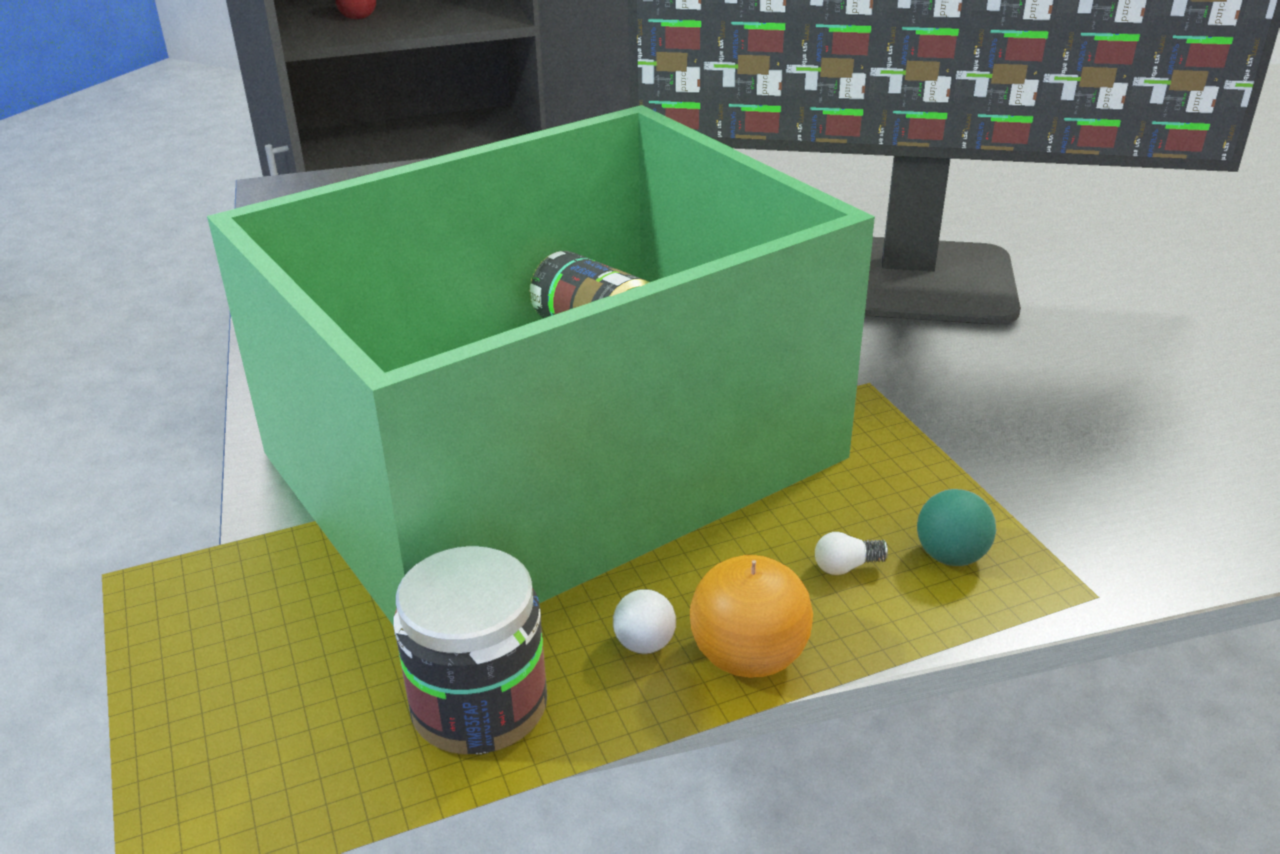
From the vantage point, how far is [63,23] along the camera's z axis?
13.476 feet

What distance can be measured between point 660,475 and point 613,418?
0.253 ft

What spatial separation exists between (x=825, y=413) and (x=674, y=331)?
19.7 centimetres

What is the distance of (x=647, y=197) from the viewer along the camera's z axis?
1.092 m

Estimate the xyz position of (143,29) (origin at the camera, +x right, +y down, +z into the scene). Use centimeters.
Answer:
(-185.7, -148.7, 440.3)

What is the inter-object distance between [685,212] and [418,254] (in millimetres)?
238

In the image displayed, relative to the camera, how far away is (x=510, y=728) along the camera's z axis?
0.731 m

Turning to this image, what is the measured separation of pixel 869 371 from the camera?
1.106 meters

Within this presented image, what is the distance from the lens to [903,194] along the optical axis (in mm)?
1206

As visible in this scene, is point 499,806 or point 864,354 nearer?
point 864,354

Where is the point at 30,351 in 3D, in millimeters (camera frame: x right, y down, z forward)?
(-1408, -174, 2721)

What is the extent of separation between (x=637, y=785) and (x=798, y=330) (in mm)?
1006

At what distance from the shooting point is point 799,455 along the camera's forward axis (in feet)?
3.120

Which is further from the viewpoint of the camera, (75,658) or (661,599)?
(75,658)

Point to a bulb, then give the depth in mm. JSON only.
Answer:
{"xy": [847, 552], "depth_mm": 854}

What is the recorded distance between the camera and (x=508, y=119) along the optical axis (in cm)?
246.2

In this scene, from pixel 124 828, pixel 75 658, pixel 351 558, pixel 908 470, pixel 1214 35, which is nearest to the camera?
pixel 124 828

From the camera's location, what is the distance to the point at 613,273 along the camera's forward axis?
3.260 ft
